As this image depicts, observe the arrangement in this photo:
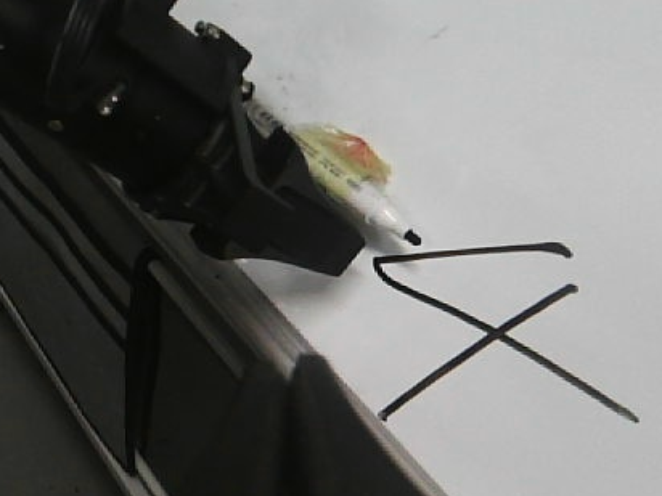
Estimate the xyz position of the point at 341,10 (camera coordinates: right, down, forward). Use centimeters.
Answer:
(0.5, -12.3, 40.1)

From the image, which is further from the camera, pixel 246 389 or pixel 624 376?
pixel 624 376

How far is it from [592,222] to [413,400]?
0.10 metres

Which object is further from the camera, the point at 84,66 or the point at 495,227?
the point at 495,227

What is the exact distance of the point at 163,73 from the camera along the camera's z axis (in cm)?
26.2

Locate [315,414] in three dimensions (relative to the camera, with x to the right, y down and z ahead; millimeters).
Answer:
(-2, 20, 95)

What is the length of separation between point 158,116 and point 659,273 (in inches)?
7.66

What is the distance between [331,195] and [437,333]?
77 millimetres

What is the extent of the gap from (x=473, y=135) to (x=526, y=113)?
0.079ft

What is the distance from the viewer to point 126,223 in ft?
1.82

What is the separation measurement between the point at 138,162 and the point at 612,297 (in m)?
0.19

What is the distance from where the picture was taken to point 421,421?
0.33m

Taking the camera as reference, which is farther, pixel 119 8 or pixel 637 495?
pixel 637 495

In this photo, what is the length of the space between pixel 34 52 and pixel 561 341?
0.22 metres

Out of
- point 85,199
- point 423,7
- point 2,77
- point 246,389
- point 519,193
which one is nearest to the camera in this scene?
point 246,389

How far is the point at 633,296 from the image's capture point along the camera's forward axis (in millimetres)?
307

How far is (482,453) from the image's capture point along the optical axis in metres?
0.31

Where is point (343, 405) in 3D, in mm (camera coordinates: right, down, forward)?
(1, 19, 97)

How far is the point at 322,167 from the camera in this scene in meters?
0.35

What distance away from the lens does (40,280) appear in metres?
0.74

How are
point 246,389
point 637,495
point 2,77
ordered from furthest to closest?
1. point 637,495
2. point 2,77
3. point 246,389

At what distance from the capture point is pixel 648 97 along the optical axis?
0.33 m

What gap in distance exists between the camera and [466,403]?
0.32 meters
